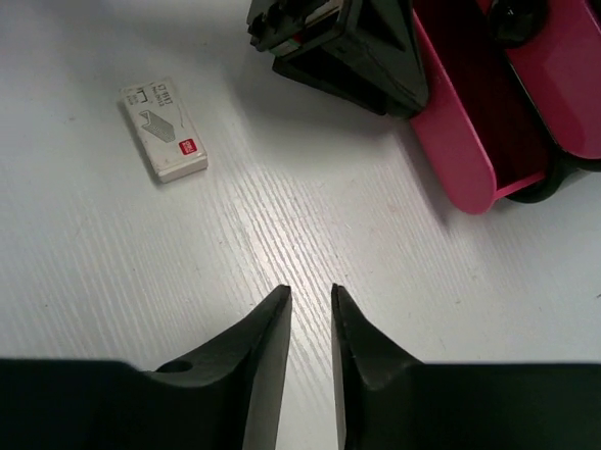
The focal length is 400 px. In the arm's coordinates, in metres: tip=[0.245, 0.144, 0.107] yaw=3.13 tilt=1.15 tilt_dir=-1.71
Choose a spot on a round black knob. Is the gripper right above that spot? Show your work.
Round black knob: at (516, 20)
Where the gripper would land: (272, 316)
Error right in the picture ≈ 0.104 m
Error up in the picture ≈ 0.146 m
Picture right, in the arm's axes = (cos(yaw), sin(yaw)) = (cos(3.13), sin(3.13)) = (-1.000, 0.012)
Picture up, in the arm's axes = (-sin(yaw), cos(yaw)) = (-0.012, -1.000)
Move = error right × picture right + error up × picture up = 0.104 × (-1.000, 0.012) + 0.146 × (-0.012, -1.000) = (-0.106, -0.145) m
New position = tip + move = (0.245, 0.144) + (-0.106, -0.145) = (0.139, -0.001) m
Distance to move = √((-0.106)² + (-0.145)²) = 0.180 m
Lined up (within 0.02 m)? 0.180 ≥ 0.02, so no
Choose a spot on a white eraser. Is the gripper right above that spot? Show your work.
White eraser: at (155, 107)
Where the gripper would land: (272, 316)
Error right in the picture ≈ -0.075 m
Error up in the picture ≈ 0.114 m
Picture right, in the arm's axes = (cos(yaw), sin(yaw)) = (cos(3.13), sin(3.13)) = (-1.000, 0.012)
Picture up, in the arm's axes = (-sin(yaw), cos(yaw)) = (-0.012, -1.000)
Move = error right × picture right + error up × picture up = -0.075 × (-1.000, 0.012) + 0.114 × (-0.012, -1.000) = (0.074, -0.115) m
New position = tip + move = (0.245, 0.144) + (0.074, -0.115) = (0.319, 0.029) m
Distance to move = √(0.074² + (-0.115)²) = 0.137 m
Lined up (within 0.02 m)? 0.137 ≥ 0.02, so no
